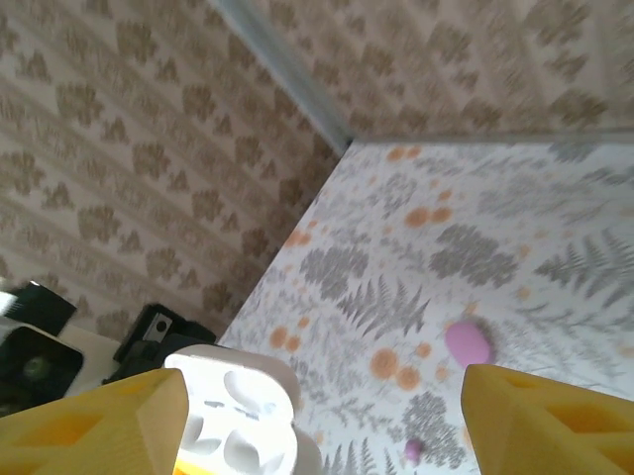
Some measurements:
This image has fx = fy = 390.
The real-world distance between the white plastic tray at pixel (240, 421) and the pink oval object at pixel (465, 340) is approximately 36 cm.
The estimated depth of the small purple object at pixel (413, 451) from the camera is 41 cm.
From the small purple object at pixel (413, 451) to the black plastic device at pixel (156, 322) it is 34 cm.
